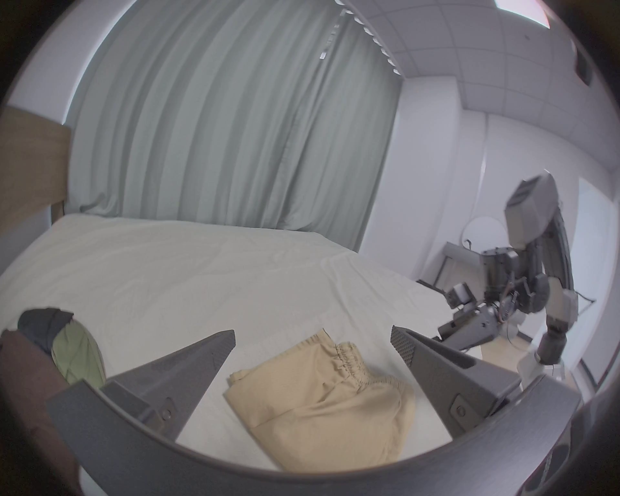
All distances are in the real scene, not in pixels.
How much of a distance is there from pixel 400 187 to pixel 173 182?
7.182 feet

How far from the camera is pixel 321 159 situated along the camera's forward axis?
4.443 ft

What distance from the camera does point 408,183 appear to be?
1739mm

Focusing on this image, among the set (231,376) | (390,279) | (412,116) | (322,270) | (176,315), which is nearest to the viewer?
(231,376)

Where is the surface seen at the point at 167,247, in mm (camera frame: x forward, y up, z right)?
(523, 4, -541)

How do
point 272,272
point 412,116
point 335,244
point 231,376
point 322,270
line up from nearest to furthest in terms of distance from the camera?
point 231,376 < point 272,272 < point 322,270 < point 335,244 < point 412,116

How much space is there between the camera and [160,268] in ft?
1.294

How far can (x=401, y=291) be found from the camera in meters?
0.739

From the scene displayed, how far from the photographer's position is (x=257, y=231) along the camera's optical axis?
1152 millimetres

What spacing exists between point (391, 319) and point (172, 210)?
1.250 m

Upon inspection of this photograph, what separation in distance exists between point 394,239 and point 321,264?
56.66 inches

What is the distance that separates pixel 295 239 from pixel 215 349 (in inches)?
44.23

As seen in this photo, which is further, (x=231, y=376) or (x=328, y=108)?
(x=328, y=108)

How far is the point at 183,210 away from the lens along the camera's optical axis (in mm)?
889

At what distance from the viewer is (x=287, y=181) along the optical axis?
4.056 feet

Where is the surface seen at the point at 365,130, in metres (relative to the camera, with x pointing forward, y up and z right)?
(1.519, 1.271, 0.595)

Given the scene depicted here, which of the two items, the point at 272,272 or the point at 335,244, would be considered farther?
the point at 335,244

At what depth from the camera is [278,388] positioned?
19.7 centimetres

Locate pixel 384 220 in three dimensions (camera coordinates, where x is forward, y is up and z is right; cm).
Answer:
(196.9, 35.4, 93.5)

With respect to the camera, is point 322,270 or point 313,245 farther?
point 313,245

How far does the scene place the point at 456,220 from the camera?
1830 millimetres

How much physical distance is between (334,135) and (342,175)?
1.305 ft

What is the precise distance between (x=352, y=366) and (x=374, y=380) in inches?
2.04
